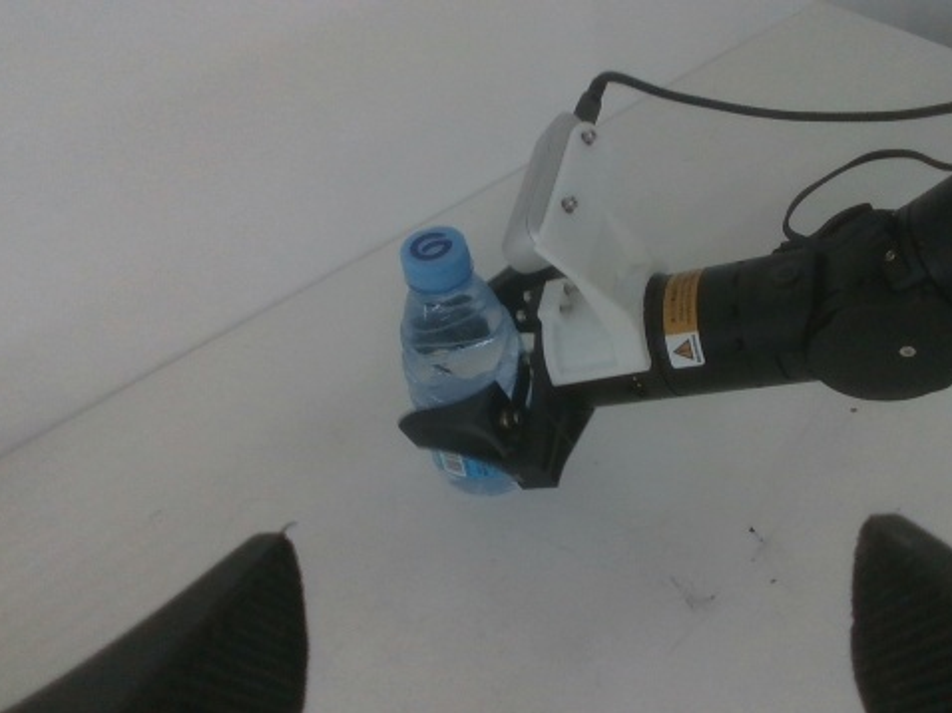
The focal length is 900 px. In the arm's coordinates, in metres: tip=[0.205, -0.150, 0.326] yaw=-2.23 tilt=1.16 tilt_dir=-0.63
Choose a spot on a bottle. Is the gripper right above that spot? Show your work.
Bottle: pixel (457, 343)
Going straight down, the gripper lands: below the image
Gap right in the image ~ -0.065 m
Gap up in the image ~ 0.243 m
Image right, in the arm's axes = (cos(yaw), sin(yaw)) = (cos(-2.23), sin(-2.23)) = (-0.612, -0.790)
Image up, in the arm's axes = (-sin(yaw), cos(yaw)) = (0.790, -0.612)
Move = gap right * image right + gap up * image up = -0.065 * (-0.612, -0.790) + 0.243 * (0.790, -0.612) = (0.232, -0.097) m
New position = tip + move = (0.205, -0.150) + (0.232, -0.097) = (0.437, -0.247) m
Distance to move = sqrt(0.232**2 + (-0.097)**2) = 0.251 m
Lined up (within 0.02 m)? 0.251 >= 0.02, so no
